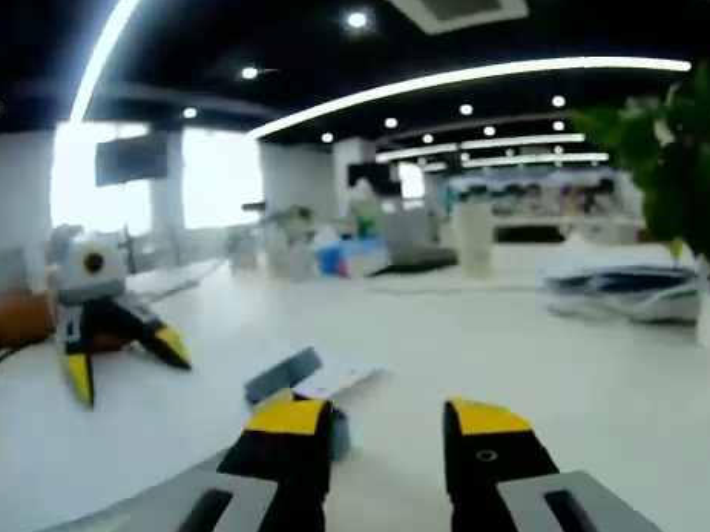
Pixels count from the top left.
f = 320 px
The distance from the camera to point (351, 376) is 0.23 metres.
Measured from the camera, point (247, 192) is 5.25 metres away.
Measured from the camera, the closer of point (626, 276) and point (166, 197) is point (626, 276).
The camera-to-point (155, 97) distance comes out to 3.25 metres.
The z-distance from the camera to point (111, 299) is 0.27 metres.
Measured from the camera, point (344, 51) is 3.19 metres away.
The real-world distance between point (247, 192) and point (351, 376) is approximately 5.50 metres.
